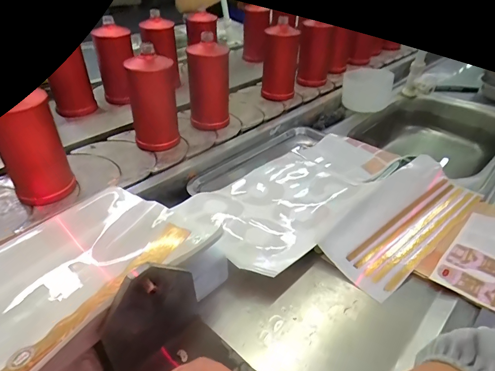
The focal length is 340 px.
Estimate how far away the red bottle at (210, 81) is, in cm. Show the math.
Opposite edges: (207, 31), (208, 130)
Actual size ≈ 21.6 cm
Apparent size = √((208 − 207)² + (130 − 31)²) = 99 px
Depth = focal length × actual size ÷ apparent size = 340 × 21.6 ÷ 99 = 74.2 cm
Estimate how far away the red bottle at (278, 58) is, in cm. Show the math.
Opposite edges: (283, 15), (278, 101)
Actual size ≈ 23.1 cm
Apparent size = √((283 − 278)² + (101 − 15)²) = 86 px
Depth = focal length × actual size ÷ apparent size = 340 × 23.1 ÷ 86 = 91.3 cm
